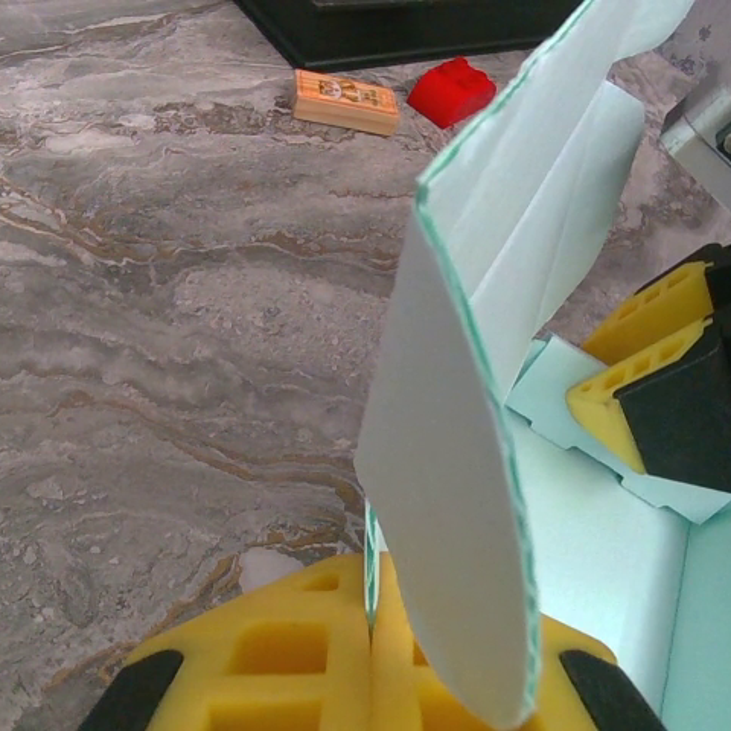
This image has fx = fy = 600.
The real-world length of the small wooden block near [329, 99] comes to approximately 5.9 cm.
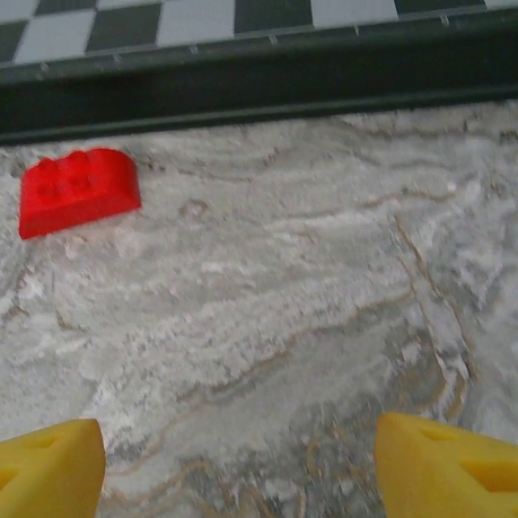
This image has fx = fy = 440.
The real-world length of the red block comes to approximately 5.9 cm.
